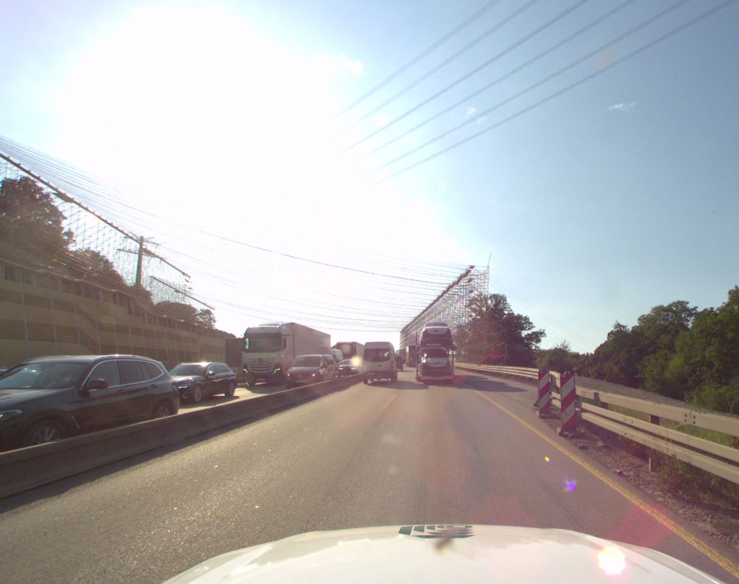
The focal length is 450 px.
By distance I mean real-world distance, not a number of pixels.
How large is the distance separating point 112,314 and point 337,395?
261 feet

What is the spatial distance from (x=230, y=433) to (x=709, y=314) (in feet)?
268

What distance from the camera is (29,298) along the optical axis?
6827 centimetres

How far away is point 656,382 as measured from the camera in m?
67.4

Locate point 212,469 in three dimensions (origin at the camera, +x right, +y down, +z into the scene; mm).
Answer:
(-2185, 2521, 6531)

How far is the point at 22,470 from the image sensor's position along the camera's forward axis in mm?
5785

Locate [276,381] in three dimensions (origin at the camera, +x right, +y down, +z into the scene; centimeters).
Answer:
(-536, 539, 2768)

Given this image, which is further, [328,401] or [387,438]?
[328,401]

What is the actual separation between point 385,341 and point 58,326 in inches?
2519

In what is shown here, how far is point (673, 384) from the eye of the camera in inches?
2768

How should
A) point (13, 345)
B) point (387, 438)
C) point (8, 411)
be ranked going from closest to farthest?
point (8, 411) < point (387, 438) < point (13, 345)

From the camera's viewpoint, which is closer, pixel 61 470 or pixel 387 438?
pixel 61 470

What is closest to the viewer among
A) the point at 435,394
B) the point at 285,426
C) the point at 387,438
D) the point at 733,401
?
the point at 387,438

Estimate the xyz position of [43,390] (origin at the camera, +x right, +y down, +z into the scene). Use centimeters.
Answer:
(-520, 163, 797)

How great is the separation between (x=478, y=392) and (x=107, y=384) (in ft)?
47.0

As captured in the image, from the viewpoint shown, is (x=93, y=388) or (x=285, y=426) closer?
(x=93, y=388)

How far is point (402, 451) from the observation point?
284 inches

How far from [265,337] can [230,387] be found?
823 cm

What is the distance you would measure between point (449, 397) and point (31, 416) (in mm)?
12943

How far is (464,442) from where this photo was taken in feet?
25.6

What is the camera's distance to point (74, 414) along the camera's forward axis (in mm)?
7722

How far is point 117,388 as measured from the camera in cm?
845

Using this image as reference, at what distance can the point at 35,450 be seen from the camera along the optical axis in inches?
234
